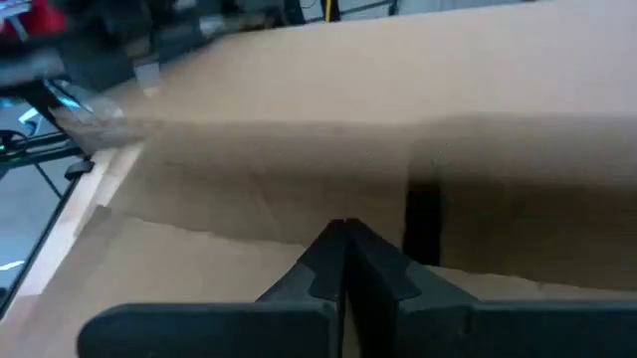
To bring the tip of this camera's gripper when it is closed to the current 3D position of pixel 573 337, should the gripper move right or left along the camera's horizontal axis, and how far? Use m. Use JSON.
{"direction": "right", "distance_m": 0.017}

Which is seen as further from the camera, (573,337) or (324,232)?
(324,232)

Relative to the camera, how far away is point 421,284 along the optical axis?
63mm

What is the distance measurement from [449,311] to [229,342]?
0.03m

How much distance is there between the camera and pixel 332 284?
0.06 metres

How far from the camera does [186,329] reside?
0.03m

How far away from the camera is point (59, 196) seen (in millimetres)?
604

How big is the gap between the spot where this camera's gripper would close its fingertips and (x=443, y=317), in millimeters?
67

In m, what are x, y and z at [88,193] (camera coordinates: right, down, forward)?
(-0.415, 0.024, 0.584)

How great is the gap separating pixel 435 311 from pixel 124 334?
3.9 centimetres

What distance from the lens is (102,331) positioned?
1.35 inches

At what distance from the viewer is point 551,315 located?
1.34 inches

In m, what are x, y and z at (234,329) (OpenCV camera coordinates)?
(-0.009, 0.016, 0.034)

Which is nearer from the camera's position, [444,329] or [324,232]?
[444,329]

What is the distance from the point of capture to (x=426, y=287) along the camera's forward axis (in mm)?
62

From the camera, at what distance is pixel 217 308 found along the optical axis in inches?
1.33

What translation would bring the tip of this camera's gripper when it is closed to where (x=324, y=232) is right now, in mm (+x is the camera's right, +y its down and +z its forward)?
(-8, -4, -18)

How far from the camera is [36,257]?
0.52 meters

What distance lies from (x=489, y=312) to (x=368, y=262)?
42 millimetres

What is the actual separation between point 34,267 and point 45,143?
1.071 feet

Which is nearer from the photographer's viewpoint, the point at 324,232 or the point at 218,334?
the point at 218,334

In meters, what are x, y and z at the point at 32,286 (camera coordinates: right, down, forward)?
(-0.425, 0.160, 0.480)
